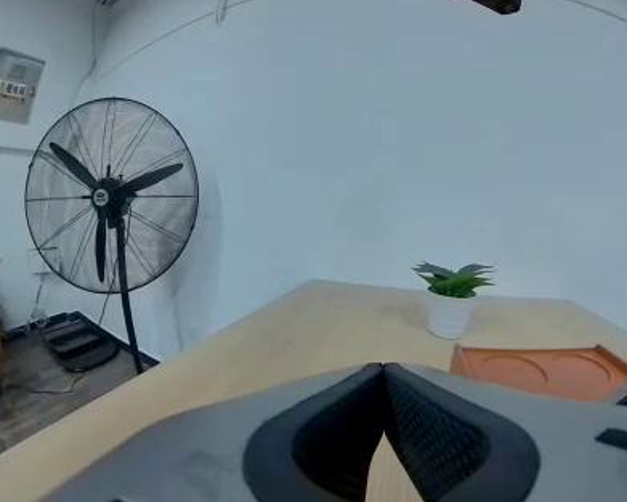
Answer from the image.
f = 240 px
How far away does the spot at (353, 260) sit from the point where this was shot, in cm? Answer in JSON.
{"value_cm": 83.8}
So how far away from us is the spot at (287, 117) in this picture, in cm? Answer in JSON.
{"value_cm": 87.2}
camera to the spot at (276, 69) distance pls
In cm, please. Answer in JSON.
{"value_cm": 87.4}
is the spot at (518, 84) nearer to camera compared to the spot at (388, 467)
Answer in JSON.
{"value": false}
